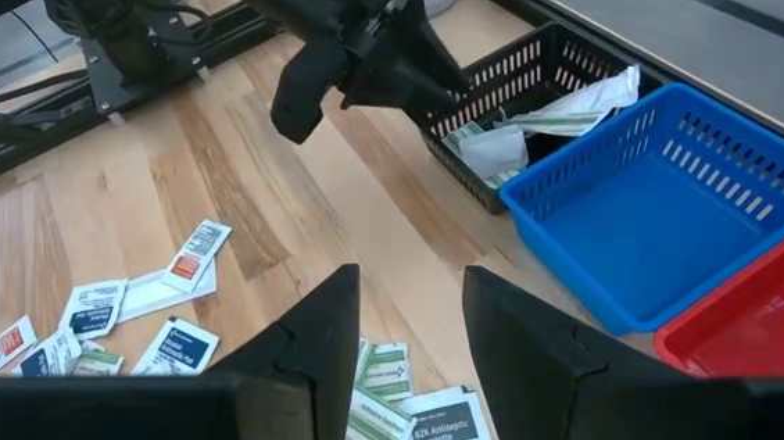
A puck slides from the white packet seen at column 15, row 340 horizontally toward the left border of the image. Will it go over the image's central vertical line?
no
If the robot pushed the green-and-white packet seen at column 386, row 378 sideways toward the white packet seen at column 15, row 340, would it push to the left or right, as seen by the camera?
left
